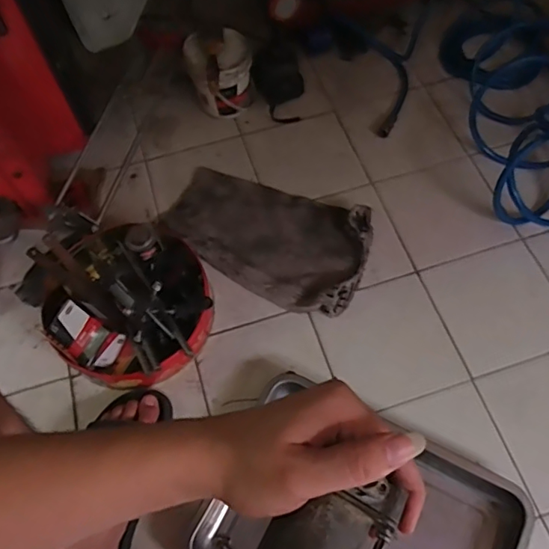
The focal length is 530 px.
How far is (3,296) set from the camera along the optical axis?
0.91 meters

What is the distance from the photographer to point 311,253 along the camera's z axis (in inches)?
35.97

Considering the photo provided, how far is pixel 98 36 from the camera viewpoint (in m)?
0.91

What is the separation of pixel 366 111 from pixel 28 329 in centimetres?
76.6

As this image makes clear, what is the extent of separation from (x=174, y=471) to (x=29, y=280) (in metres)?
0.73

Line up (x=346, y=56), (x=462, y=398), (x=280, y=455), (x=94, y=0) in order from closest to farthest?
(x=280, y=455) < (x=462, y=398) < (x=94, y=0) < (x=346, y=56)

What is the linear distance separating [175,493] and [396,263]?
697mm

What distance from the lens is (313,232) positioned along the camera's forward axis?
3.046 feet

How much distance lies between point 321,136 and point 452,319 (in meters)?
0.44

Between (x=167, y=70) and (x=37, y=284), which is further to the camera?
(x=167, y=70)

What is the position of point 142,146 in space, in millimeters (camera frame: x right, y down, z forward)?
(-261, -253, 1038)

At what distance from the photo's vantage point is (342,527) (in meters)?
0.27

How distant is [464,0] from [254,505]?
3.944 feet

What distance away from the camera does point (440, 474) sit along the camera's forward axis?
2.456ft

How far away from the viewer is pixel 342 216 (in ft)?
3.05

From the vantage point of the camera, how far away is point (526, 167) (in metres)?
1.00

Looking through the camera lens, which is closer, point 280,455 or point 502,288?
point 280,455

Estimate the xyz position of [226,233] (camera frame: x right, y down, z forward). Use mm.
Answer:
(-86, -73, 941)

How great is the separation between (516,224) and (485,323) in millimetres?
198

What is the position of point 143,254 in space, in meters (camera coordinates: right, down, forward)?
(-0.215, -0.032, 0.859)

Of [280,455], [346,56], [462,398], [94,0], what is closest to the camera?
[280,455]

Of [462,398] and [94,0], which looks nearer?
[462,398]

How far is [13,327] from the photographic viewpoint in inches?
34.80
